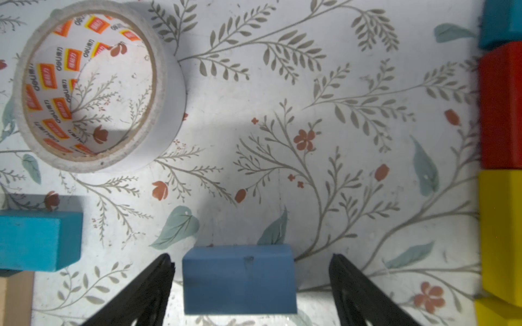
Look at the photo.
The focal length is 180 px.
Q1. what's the in-plane offset to the light blue block seen at (40, 237) from the tool tip's line
Options: right 12.7 cm, up 0.1 cm | left 12.7 cm, up 0.1 cm
A1. left 12.7 cm, up 0.1 cm

Q2. I need to line up with the tape roll. How far sideways?
Options: right 10.9 cm | left 10.9 cm
A2. left 10.9 cm

Q3. In the wrist camera's image, what's the vertical gap between the tape roll and the gripper's pointing direction?
Options: up 5.4 cm | down 5.4 cm
A3. up 5.4 cm

Q4. How far must the jaws travel forward to reach the level of the tape roll?
Options: 19.3 cm | 8.9 cm | 13.1 cm | 6.1 cm
A4. 6.1 cm

